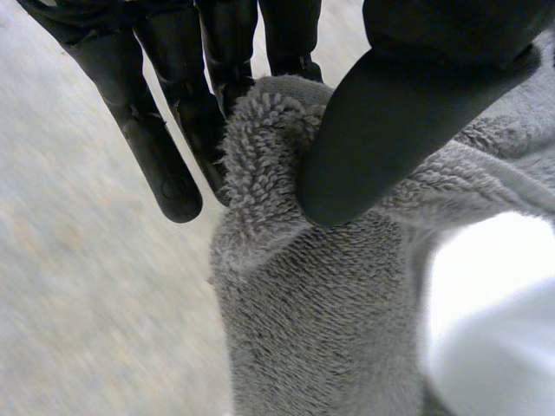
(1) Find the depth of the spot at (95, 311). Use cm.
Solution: Maybe 54.9 cm.
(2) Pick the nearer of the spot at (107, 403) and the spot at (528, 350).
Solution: The spot at (528, 350) is nearer.
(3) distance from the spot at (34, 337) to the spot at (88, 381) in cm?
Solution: I'd say 10.8 cm.
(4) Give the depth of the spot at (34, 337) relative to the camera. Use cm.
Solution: 51.9 cm.
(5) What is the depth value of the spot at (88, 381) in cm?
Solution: The camera is 53.6 cm from the spot at (88, 381).
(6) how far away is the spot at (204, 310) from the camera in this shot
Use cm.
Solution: I'd say 60.4 cm.
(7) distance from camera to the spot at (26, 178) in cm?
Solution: About 53.6 cm.
